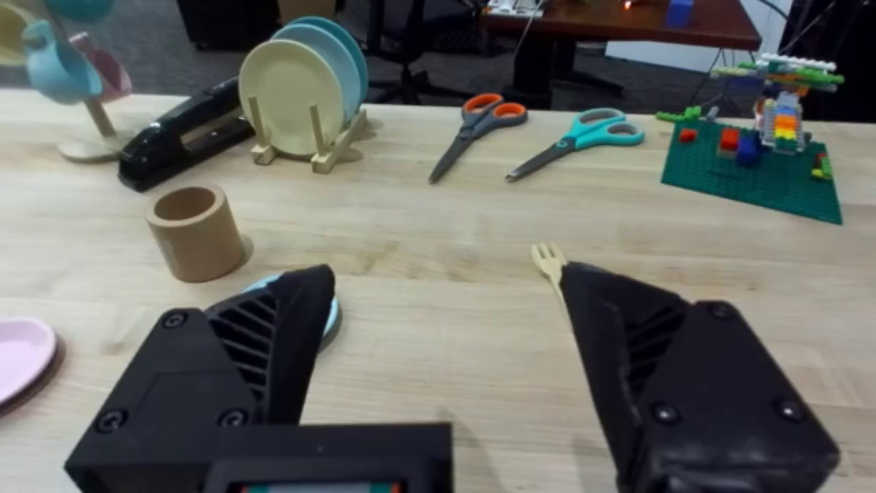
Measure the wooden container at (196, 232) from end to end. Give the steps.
True size ≈ 7.8 cm
Opposite edges: (177, 190), (219, 277)
Size in pixels = √((219 - 177)² + (277 - 190)²) = 97 px
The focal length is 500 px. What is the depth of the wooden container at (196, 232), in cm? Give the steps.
Depth = focal length · true size / size in pixels = 500 · 7.8 / 97 = 40.2 cm
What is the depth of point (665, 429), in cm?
10.4
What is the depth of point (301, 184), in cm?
50.3
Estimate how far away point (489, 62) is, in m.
2.676
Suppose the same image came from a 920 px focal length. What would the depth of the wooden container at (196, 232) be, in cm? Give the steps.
Depth = focal length · true size / size in pixels = 920 · 7.8 / 97 = 74.0 cm
